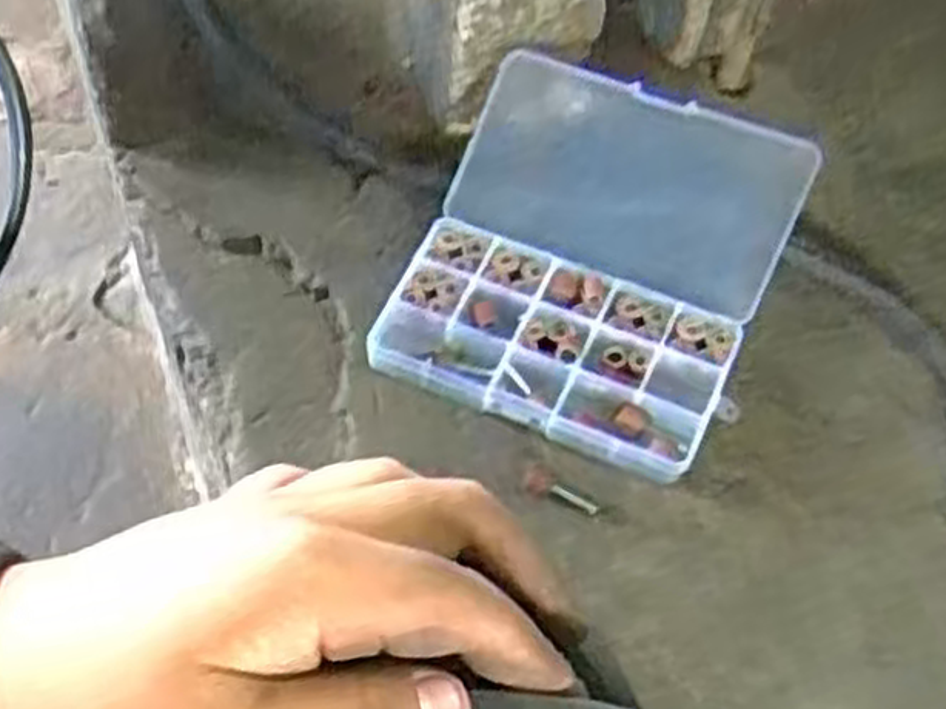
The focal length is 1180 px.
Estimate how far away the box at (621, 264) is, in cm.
61.0
